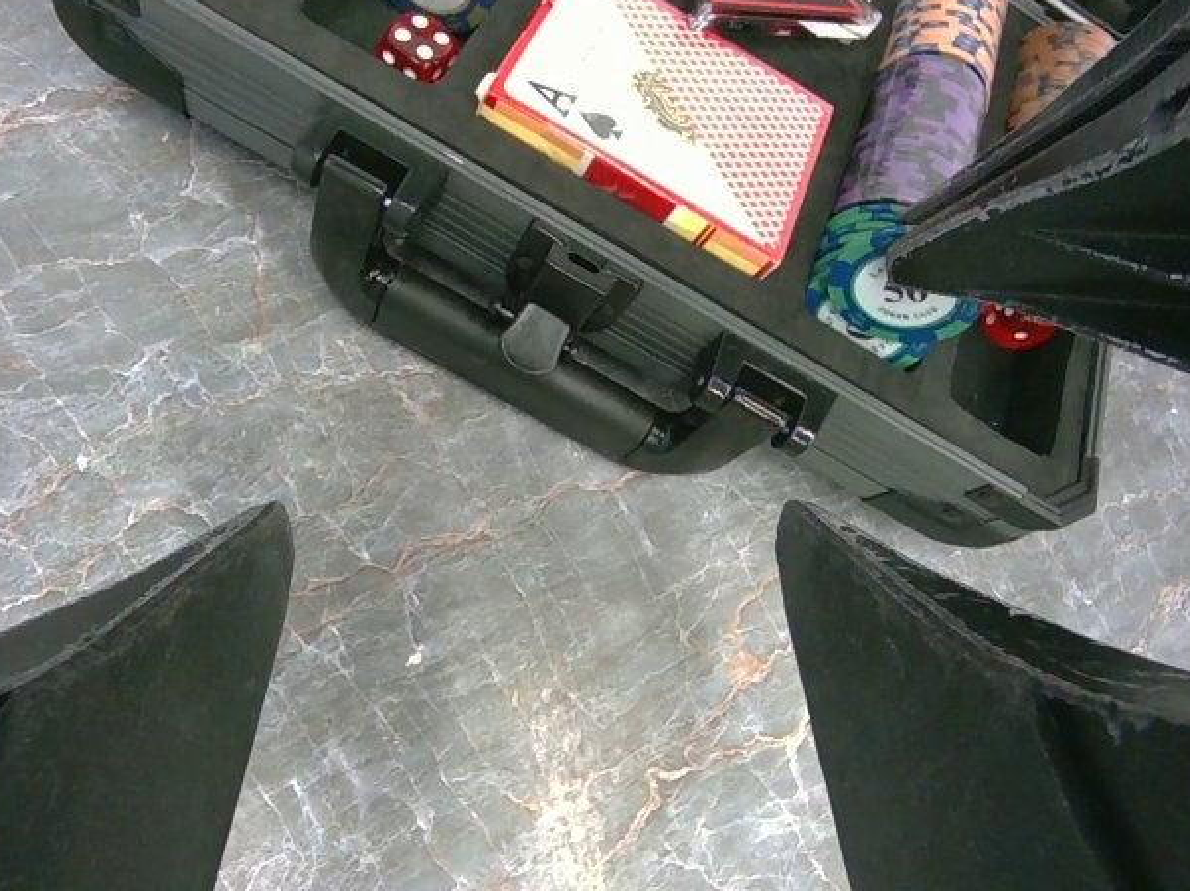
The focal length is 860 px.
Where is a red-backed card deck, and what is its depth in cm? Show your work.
Pixel: (627, 91)
Opposite edges: (524, 30), (803, 196)
Apparent span = √((803 − 524)² + (196 − 30)²) = 325 px
Physical span ≈ 8.9 cm
Distance from the camera = focal length × physical span / apparent span = 860 × 8.9 / 325 = 23.6 cm
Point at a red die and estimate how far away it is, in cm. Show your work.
Pixel: (418, 46)
Opposite edges: (388, 28), (449, 64)
Apparent span = √((449 − 388)² + (64 − 28)²) = 71 px
Physical span ≈ 1.9 cm
Distance from the camera = focal length × physical span / apparent span = 860 × 1.9 / 71 = 23.0 cm
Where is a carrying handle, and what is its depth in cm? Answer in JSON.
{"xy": [750, 411], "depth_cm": 22.9}
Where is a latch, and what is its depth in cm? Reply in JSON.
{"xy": [576, 297], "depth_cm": 22.4}
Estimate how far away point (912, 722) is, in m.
0.096
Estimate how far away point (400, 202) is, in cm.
21.4
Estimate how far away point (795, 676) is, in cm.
27.6
